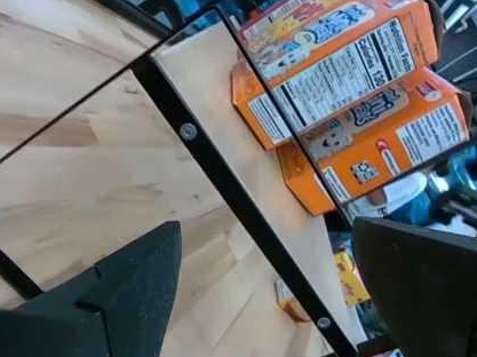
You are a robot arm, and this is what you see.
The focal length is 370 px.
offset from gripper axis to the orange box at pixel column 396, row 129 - right 0.091 meters / up 0.002 meters
